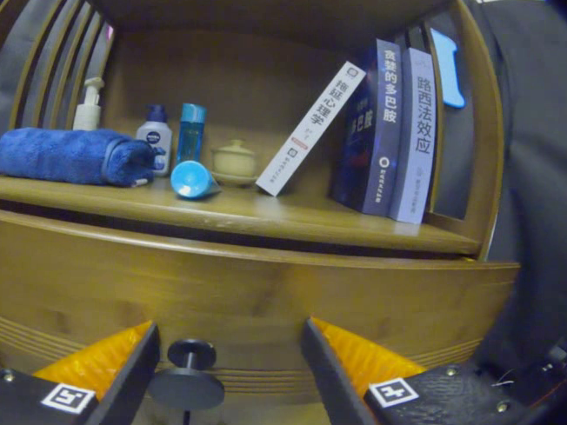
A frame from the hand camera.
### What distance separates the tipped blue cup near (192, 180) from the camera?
8.8 inches.

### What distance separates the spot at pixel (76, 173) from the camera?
8.4 inches.

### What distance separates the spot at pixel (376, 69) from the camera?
12.5 inches.

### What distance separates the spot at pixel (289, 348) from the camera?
6.0 inches.

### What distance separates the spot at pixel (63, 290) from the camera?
4.7 inches.

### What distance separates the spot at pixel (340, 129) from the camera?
21.1 inches.

